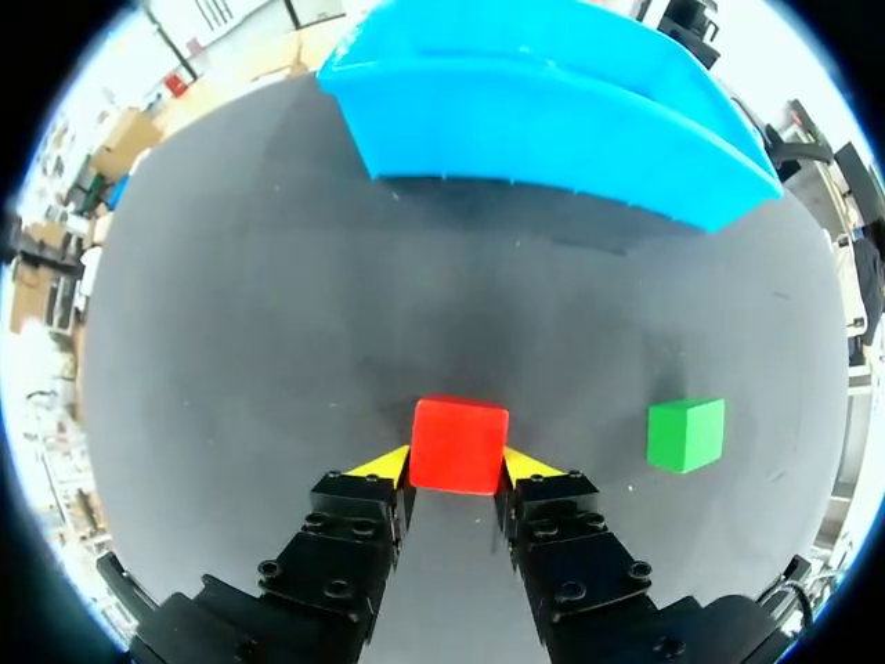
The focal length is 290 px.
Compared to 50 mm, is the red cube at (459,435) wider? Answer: Nope.
